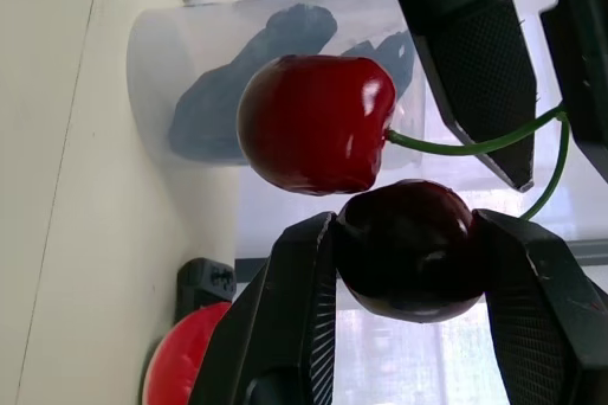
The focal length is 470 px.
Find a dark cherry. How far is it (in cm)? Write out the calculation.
Position in the image: (407, 251)
Edge pixels: (398, 182), (422, 322)
Apparent size = √((422 - 398)² + (322 - 182)²) = 142 px
True size ≈ 2.9 cm
Depth = focal length · true size / apparent size = 470 · 2.9 / 142 = 9.6 cm
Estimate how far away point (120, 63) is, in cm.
37.9
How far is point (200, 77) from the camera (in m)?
0.39
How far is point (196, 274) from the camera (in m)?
0.45
